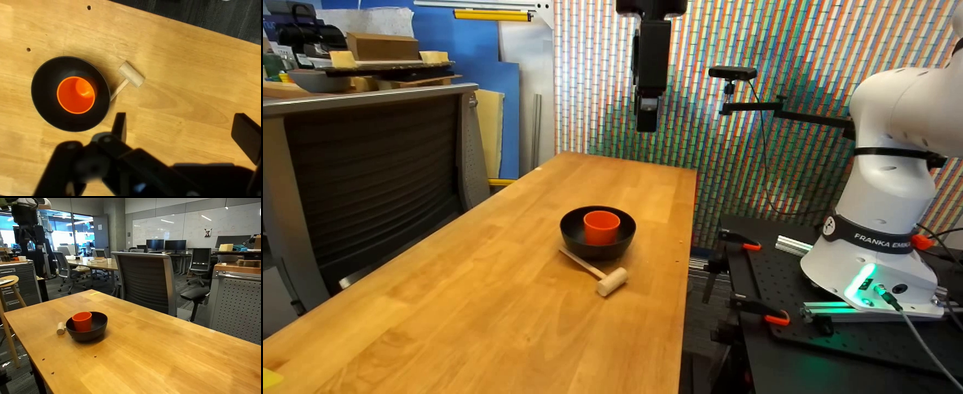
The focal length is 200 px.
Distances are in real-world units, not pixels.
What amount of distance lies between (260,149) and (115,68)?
396mm

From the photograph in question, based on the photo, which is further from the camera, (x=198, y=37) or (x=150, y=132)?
(x=150, y=132)

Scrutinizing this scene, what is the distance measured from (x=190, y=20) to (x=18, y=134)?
1.01 metres

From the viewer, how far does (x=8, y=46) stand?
49.1 cm

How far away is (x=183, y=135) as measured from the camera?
520mm

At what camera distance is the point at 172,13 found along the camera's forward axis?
1118mm

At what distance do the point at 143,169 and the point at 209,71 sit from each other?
0.43 m

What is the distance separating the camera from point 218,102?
19.10 inches

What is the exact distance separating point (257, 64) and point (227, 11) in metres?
0.80

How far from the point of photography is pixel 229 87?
471mm

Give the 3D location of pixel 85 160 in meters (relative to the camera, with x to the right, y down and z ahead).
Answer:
(-0.024, 0.033, 0.109)

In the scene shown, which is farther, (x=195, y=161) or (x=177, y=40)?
(x=195, y=161)

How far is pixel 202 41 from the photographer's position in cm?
44.6

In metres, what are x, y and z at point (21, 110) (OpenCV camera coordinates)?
(-0.282, 0.032, 0.539)

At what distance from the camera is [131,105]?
50.8cm

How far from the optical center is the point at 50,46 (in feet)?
1.58

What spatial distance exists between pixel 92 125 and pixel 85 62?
0.501ft

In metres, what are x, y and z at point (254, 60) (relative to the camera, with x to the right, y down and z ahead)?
(0.289, -0.087, 0.447)

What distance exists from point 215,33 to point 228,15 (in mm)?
812

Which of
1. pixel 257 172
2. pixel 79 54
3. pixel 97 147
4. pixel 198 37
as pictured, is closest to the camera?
pixel 257 172

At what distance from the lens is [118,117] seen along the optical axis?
147 mm

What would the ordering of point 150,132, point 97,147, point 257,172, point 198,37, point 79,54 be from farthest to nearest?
point 150,132
point 79,54
point 198,37
point 97,147
point 257,172

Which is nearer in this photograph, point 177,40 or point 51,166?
point 51,166
